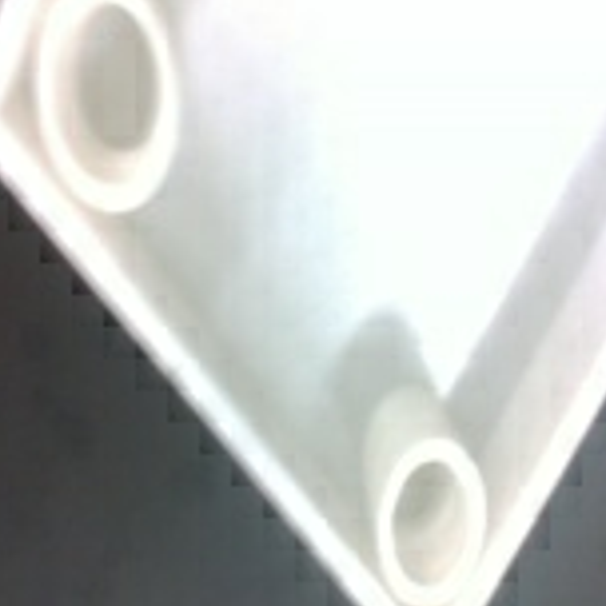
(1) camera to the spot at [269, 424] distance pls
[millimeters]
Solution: 199
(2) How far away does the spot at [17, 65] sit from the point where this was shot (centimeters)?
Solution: 16.0
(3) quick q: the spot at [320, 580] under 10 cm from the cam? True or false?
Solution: false
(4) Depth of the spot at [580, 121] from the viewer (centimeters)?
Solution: 20.6
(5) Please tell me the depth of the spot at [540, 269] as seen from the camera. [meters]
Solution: 0.213
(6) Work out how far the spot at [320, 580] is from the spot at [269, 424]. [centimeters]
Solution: 4.6
